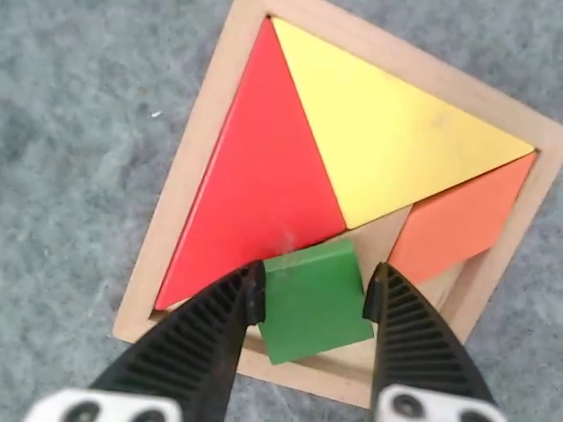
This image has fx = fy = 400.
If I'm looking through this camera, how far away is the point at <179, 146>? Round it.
From the lens, the point at <179, 146> is about 12 centimetres away.
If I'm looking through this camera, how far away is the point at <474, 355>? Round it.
From the lens, the point at <474, 355> is about 16 centimetres away.
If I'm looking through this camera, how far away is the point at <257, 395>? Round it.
From the lens, the point at <257, 395> is about 15 centimetres away.
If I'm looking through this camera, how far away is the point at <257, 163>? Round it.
From the lens, the point at <257, 163> is about 12 centimetres away.
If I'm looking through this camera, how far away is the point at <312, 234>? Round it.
From the lens, the point at <312, 234> is about 13 centimetres away.
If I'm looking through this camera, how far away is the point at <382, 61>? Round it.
From the lens, the point at <382, 61> is about 12 centimetres away.
